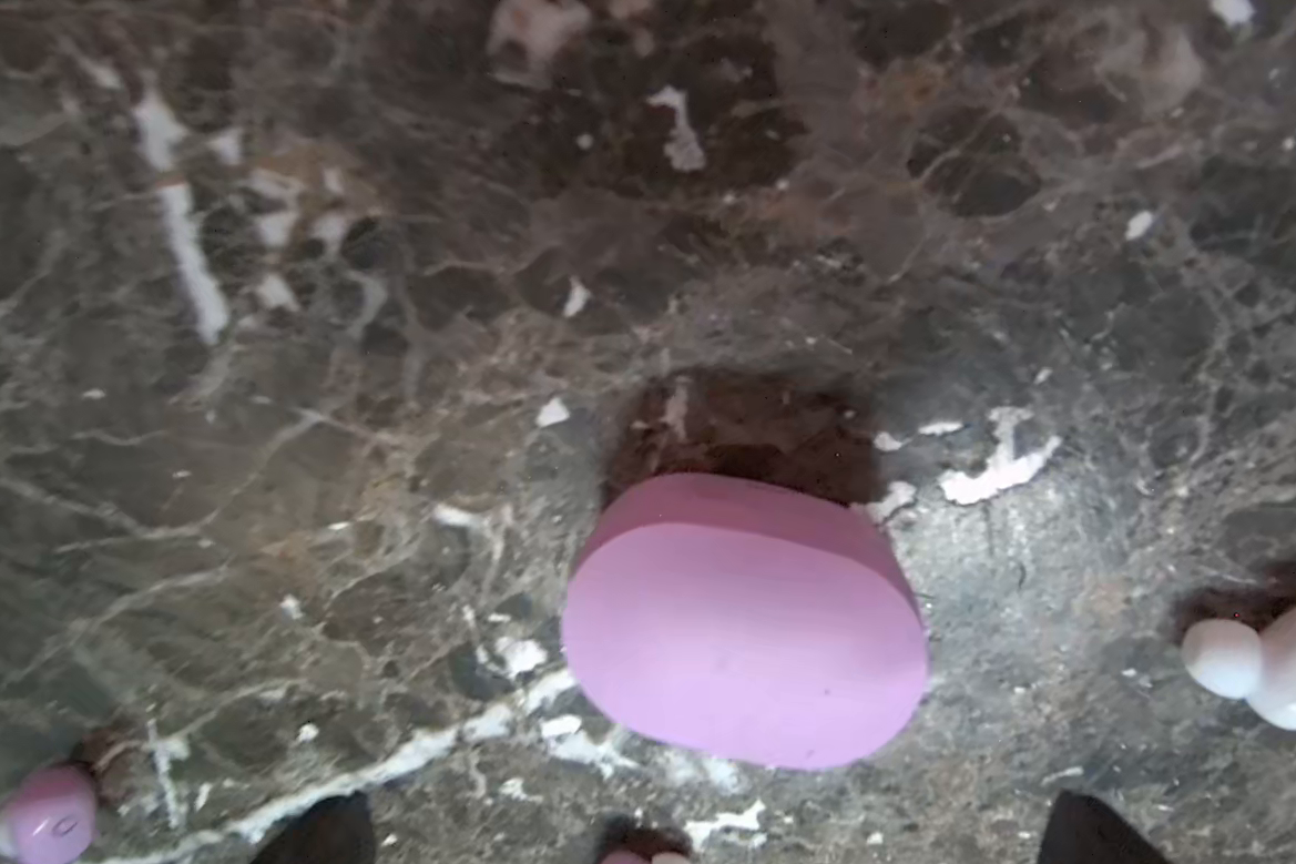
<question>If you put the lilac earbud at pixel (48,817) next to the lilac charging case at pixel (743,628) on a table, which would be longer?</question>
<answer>The lilac charging case.</answer>
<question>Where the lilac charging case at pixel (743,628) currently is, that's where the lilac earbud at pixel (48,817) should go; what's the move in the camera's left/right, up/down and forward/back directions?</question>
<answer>Right by 6.0 in / up by 2.1 in / back by 1.9 in.</answer>
